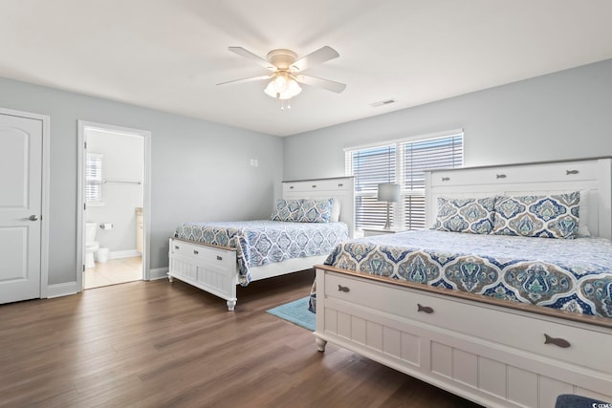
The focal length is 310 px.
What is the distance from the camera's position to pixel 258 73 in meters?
3.10

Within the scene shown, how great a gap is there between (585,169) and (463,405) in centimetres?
249

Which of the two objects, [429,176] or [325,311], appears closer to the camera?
[325,311]

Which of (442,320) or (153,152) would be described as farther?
(153,152)

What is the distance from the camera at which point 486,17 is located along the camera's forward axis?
216 cm

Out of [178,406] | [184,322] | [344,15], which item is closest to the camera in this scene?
[178,406]

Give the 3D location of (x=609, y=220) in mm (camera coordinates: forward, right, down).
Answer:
(2648, 2614, 140)

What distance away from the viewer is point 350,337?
206 centimetres

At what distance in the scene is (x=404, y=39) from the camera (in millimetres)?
2447

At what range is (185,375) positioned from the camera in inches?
75.6

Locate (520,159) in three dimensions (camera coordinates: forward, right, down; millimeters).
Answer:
(3309, 2309, -483)

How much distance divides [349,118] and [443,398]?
12.7 ft

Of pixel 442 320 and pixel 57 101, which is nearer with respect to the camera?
pixel 442 320

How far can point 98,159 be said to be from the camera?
564 cm

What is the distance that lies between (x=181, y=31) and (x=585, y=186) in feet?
12.2

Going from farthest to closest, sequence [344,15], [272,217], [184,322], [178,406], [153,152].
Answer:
1. [272,217]
2. [153,152]
3. [184,322]
4. [344,15]
5. [178,406]

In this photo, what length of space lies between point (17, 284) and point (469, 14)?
488 centimetres

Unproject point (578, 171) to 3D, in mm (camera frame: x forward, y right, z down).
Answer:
(2844, 2515, -301)

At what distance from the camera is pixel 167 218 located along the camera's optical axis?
4473 millimetres

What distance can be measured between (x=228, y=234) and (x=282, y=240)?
0.64 m

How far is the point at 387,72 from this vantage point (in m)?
3.06

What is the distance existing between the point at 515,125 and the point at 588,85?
25.4 inches

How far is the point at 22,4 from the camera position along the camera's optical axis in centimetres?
203
